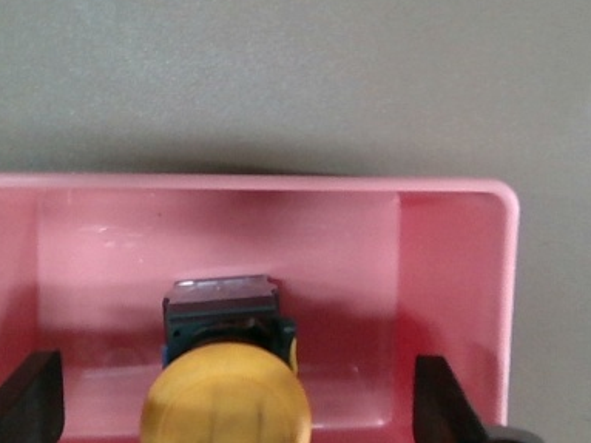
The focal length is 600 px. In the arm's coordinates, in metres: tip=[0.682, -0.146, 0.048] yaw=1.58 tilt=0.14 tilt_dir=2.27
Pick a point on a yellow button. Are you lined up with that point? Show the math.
Yellow button: pixel (226, 412)
Going straight down, the gripper lands at: (243, 369)
Error right in the image ≈ -0.006 m
Error up in the image ≈ 0.003 m
Image right, in the arm's axes = (cos(yaw), sin(yaw)) = (cos(1.58), sin(1.58)) = (-0.009, 1.000)
Image up, in the arm's axes = (-sin(yaw), cos(yaw)) = (-1.000, -0.009)
Move = error right × image right + error up × image up = -0.006 × (-0.009, 1.000) + 0.003 × (-1.000, -0.009) = (-0.003, -0.006) m
Goal = tip + move = (0.682, -0.146) + (-0.003, -0.006) = (0.679, -0.152) m
Length of the move = √((-0.003)² + (-0.006)²) = 0.007 m
Lined up (within 0.02 m)? 0.007 < 0.02, so yes
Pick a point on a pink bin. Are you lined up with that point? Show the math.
Pink bin: pixel (391, 269)
Going straight down, the gripper lands at: (243, 369)
Error right in the image ≈ 0.056 m
Error up in the image ≈ 0.015 m
Image right, in the arm's axes = (cos(yaw), sin(yaw)) = (cos(1.58), sin(1.58)) = (-0.009, 1.000)
Image up, in the arm's axes = (-sin(yaw), cos(yaw)) = (-1.000, -0.009)
Move = error right × image right + error up × image up = 0.056 × (-0.009, 1.000) + 0.015 × (-1.000, -0.009) = (-0.016, 0.056) m
Goal = tip + move = (0.682, -0.146) + (-0.016, 0.056) = (0.666, -0.090) m
Length of the move = √((-0.016)² + 0.056²) = 0.058 m
Lined up (within 0.02 m)? 0.058 ≥ 0.02, so no
